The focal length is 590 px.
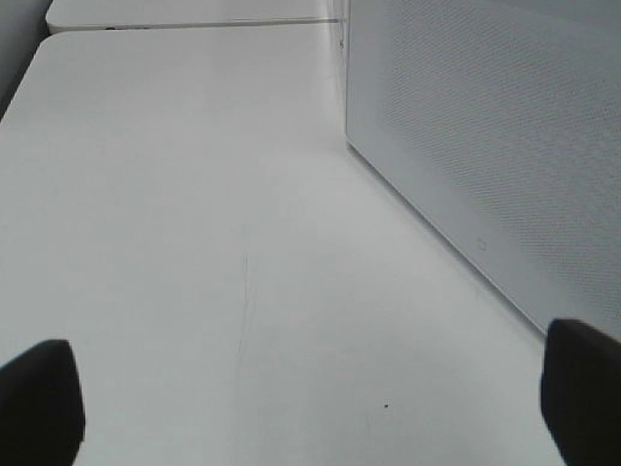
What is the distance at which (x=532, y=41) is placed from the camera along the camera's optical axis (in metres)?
0.302

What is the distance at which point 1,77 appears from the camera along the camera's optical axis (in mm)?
645

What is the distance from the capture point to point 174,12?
711 mm

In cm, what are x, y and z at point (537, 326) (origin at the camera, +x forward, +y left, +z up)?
(39.4, -15.0, -6.2)

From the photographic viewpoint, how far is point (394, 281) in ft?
1.422

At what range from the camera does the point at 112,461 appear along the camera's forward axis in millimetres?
354

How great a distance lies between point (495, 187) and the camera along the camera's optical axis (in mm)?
376

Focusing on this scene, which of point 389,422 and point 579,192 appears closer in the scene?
point 579,192

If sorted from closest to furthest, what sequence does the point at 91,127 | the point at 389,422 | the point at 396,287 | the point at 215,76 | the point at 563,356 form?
the point at 563,356 < the point at 389,422 < the point at 396,287 < the point at 91,127 < the point at 215,76

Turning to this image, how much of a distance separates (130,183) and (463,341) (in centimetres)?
30.7

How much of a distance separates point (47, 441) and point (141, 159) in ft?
1.487

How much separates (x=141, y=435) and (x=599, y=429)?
0.316 meters

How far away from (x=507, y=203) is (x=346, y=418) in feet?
0.546

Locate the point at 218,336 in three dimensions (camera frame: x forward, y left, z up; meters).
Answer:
(0.408, 0.063, -0.071)

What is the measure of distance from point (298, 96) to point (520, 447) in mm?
379

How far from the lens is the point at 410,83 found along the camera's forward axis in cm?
41.1

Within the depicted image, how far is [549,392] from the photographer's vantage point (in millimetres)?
120

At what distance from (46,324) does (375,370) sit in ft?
0.760

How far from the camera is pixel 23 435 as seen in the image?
0.327 feet

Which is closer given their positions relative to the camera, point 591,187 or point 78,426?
point 78,426

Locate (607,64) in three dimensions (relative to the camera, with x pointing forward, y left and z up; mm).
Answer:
(270, -135, 77)

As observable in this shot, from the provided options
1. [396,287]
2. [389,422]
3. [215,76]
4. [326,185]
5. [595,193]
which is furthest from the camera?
[215,76]

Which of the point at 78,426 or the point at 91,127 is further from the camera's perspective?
the point at 91,127
